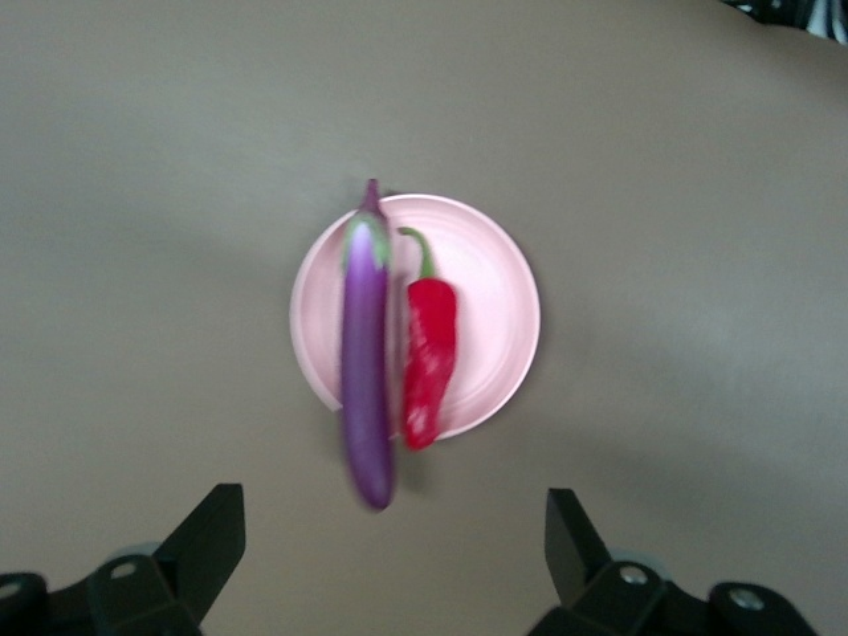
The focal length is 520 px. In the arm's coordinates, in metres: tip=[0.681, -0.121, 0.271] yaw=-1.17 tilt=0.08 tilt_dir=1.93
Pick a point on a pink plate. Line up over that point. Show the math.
Pink plate: pixel (496, 278)
Spot straight below the gripper: (438, 379)
Error right in the picture ≈ 0.047 m
Error up in the picture ≈ 0.075 m
Picture right, in the arm's axes = (cos(yaw), sin(yaw)) = (cos(-1.17), sin(-1.17)) = (0.390, -0.921)
Picture up, in the arm's axes = (-sin(yaw), cos(yaw)) = (0.921, 0.390)
Move = error right * picture right + error up * picture up = 0.047 * (0.390, -0.921) + 0.075 * (0.921, 0.390) = (0.087, -0.014) m
New position = tip + move = (0.681, -0.121) + (0.087, -0.014) = (0.768, -0.135) m
Length of the move = sqrt(0.087^2 + (-0.014)^2) = 0.088 m
Lined up before moving (within 0.02 m)? 0.088 >= 0.02, so no
